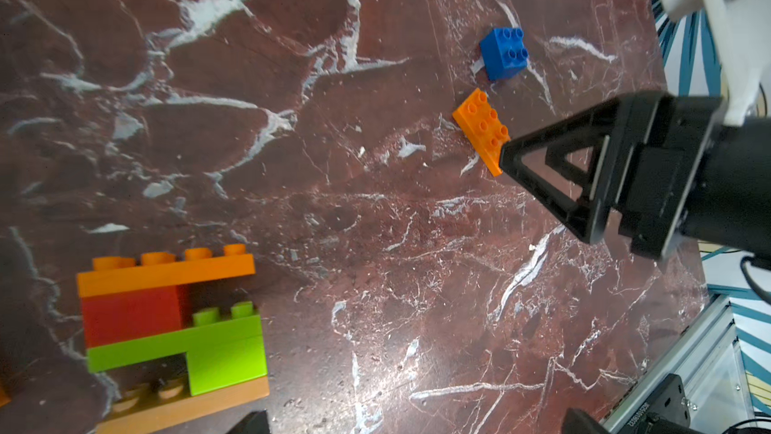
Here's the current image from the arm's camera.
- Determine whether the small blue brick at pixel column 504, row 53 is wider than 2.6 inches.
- No
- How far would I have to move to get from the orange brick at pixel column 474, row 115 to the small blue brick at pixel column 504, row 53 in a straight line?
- 2.4 inches
